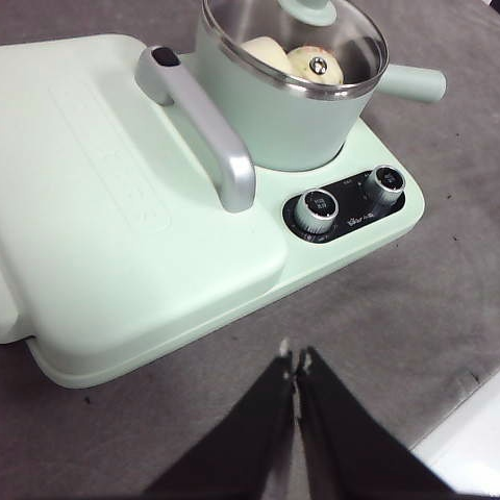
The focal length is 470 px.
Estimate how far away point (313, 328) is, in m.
0.401
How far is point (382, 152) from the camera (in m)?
0.472
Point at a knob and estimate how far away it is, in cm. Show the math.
Position in the image: (316, 210)
Edges: (298, 203), (334, 219)
Size in the image = √((334 - 298)² + (219 - 203)²) = 39 px
Real size ≈ 3.2 cm
Distance from the camera = focal length × real size / size in the image = 470 × 3.2 / 39 = 38.6 cm
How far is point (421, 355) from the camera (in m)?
0.421
